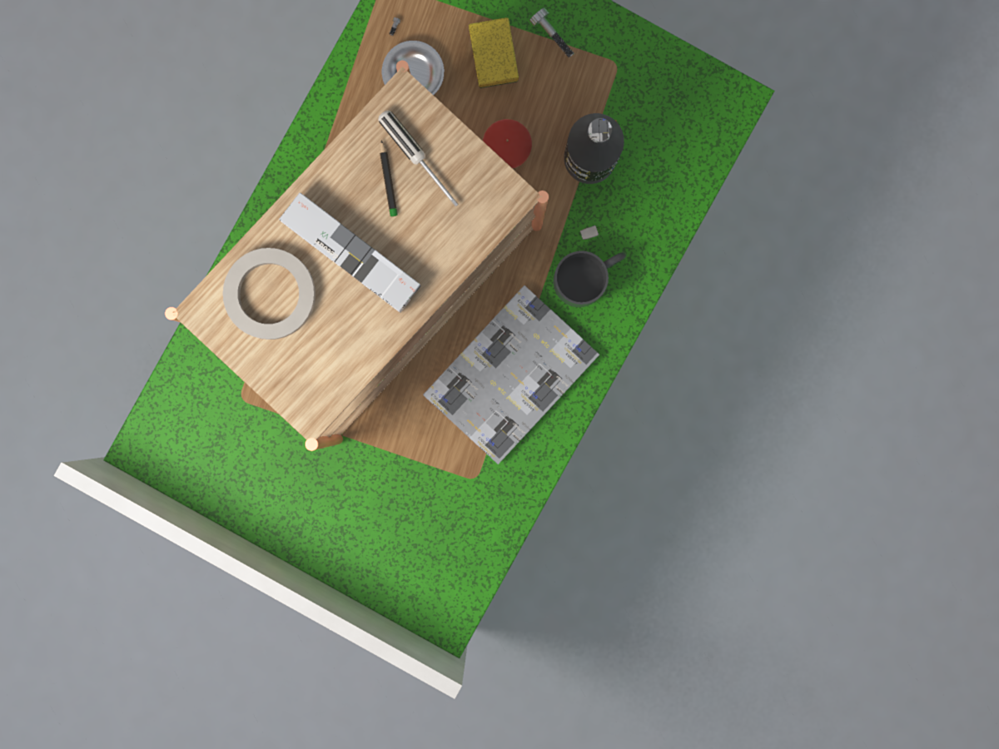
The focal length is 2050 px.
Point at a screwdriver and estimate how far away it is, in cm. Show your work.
Position in the image: (408, 146)
Opposite edges: (382, 113), (457, 205)
Apparent size = sqrt((457 - 382)**2 + (205 - 113)**2) = 119 px
Real size ~ 14.7 cm
Depth = focal length * real size / apparent size = 2050 * 14.7 / 119 = 253.2 cm
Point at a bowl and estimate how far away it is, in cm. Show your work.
Position in the image: (419, 63)
Opposite edges: (384, 59), (443, 71)
Apparent size = sqrt((443 - 384)**2 + (71 - 59)**2) = 60 px
Real size ~ 8.6 cm
Depth = focal length * real size / apparent size = 2050 * 8.6 / 60 = 293.8 cm
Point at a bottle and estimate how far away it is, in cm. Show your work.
Position in the image: (593, 148)
Opposite edges: (568, 137), (617, 159)
Apparent size = sqrt((617 - 568)**2 + (159 - 137)**2) = 54 px
Real size ~ 7.3 cm
Depth = focal length * real size / apparent size = 2050 * 7.3 / 54 = 277.1 cm
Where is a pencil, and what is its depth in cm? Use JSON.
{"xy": [388, 181], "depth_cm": 254.7}
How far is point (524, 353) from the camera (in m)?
2.93
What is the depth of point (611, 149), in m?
2.75
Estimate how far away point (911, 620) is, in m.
3.62
